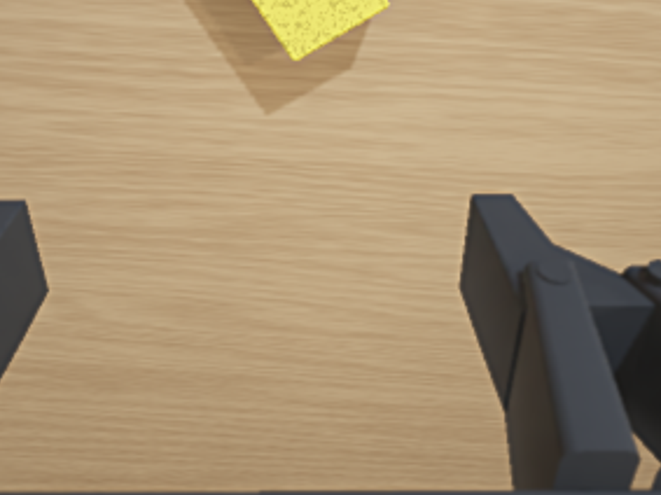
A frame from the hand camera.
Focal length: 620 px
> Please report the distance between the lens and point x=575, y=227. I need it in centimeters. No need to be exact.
48 cm
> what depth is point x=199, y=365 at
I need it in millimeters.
563 mm
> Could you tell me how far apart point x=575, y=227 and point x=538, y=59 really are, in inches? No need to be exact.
6 in
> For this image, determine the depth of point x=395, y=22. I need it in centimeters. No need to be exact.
38 cm
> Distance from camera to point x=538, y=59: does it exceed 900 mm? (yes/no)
no
